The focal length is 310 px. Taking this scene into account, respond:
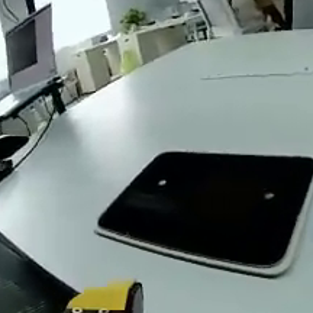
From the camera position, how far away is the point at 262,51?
850 millimetres

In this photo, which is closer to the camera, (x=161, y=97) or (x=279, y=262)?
(x=279, y=262)

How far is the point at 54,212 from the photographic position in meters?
0.428

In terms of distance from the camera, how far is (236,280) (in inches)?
8.63

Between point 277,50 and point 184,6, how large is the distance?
15.606ft

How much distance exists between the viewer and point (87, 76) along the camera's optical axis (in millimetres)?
4965

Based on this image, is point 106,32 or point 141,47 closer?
point 141,47

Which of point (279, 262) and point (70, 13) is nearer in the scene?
point (279, 262)

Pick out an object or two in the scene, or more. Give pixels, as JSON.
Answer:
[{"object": "mirror", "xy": [211, 209]}]

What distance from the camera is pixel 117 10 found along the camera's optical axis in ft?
18.325

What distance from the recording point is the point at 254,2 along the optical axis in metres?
2.072

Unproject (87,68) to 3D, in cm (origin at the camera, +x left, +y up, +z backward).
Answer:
(123.2, 138.3, -488.0)

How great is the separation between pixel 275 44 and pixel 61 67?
187.94 inches

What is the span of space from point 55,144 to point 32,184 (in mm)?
172

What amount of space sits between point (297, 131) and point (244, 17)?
6.837 feet

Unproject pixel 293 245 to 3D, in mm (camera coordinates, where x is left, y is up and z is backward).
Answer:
(-104, -72, -216)

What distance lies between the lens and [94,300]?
10.6 cm

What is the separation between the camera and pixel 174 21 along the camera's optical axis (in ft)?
13.374
